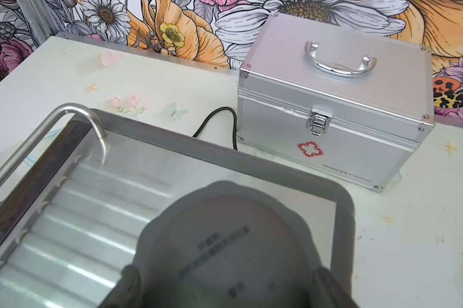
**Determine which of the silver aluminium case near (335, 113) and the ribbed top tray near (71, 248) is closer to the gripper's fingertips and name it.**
ribbed top tray

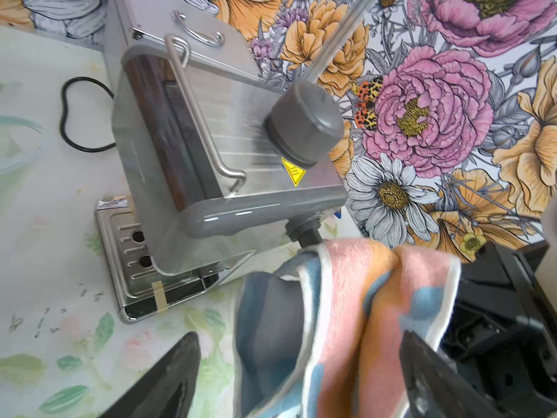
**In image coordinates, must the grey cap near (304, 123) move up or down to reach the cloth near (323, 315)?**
down

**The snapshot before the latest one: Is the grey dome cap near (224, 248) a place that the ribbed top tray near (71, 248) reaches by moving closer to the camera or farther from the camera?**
closer

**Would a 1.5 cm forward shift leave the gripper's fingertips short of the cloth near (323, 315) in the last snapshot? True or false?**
True.

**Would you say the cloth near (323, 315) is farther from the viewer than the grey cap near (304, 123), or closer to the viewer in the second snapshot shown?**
closer

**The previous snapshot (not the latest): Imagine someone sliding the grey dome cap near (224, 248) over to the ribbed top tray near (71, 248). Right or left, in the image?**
left

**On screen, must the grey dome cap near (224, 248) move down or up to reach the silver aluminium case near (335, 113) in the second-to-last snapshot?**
up

